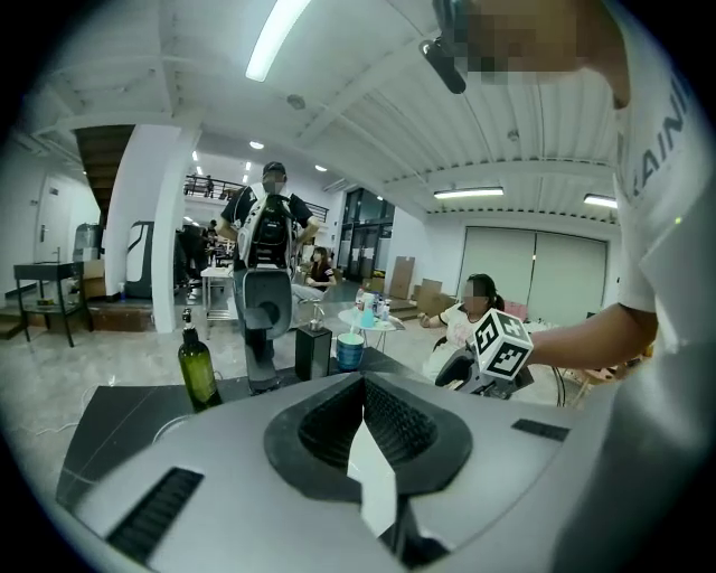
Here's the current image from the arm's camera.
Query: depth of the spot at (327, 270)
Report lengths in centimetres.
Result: 237 cm.
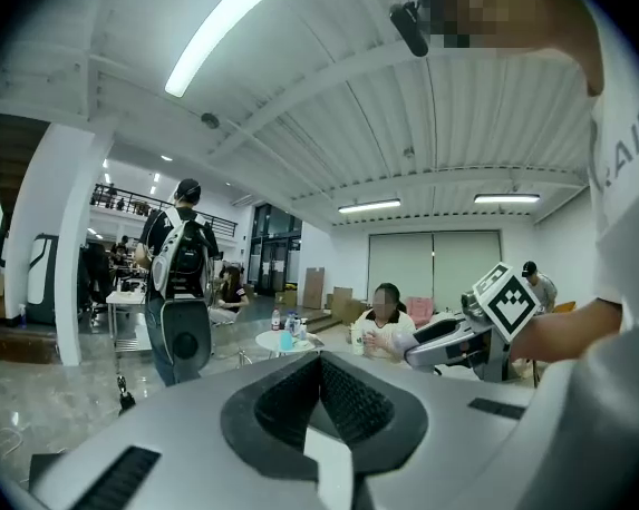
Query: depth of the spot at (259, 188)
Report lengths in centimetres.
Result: 286 cm.
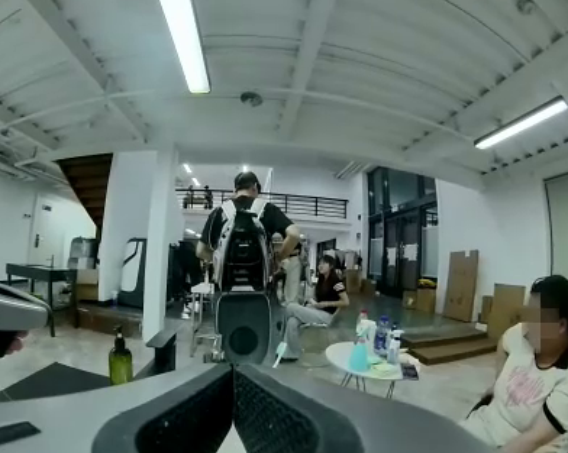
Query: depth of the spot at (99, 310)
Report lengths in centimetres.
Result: 212 cm.
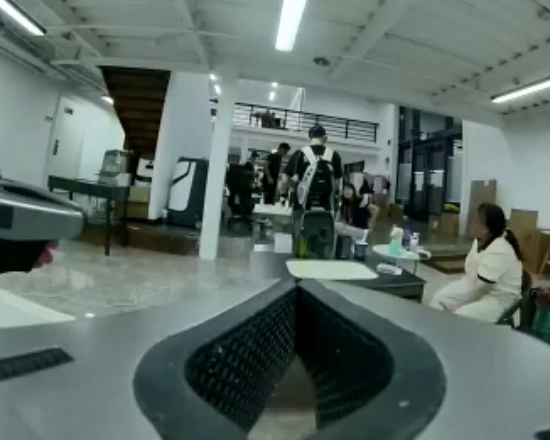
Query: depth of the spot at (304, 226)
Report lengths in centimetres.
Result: 221 cm.
